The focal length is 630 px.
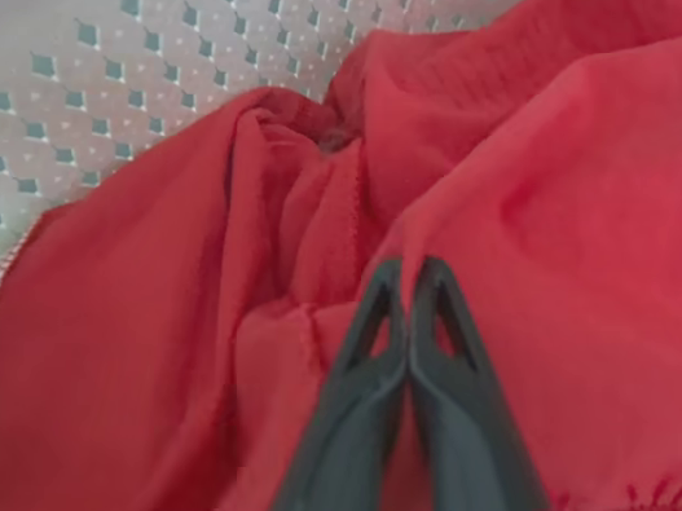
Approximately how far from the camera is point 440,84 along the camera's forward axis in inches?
7.58

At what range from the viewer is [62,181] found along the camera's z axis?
0.637 feet

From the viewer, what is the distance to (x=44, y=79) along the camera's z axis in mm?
167

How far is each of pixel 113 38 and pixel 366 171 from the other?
7.7 centimetres

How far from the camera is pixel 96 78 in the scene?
0.178 m

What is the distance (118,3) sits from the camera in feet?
0.545

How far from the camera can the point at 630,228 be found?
138 mm

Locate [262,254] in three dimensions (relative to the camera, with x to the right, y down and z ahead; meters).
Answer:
(-0.022, 0.000, 0.182)

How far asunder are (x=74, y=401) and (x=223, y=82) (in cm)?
11.0

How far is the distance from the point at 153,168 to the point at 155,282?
0.036 metres

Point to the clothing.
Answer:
(636, 256)

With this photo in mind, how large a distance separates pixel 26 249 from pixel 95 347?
3.8 centimetres

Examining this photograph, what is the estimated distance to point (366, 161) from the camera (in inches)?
7.22

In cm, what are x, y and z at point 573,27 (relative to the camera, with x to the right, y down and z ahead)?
(7.5, -7.3, 19.2)

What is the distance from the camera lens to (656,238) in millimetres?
137
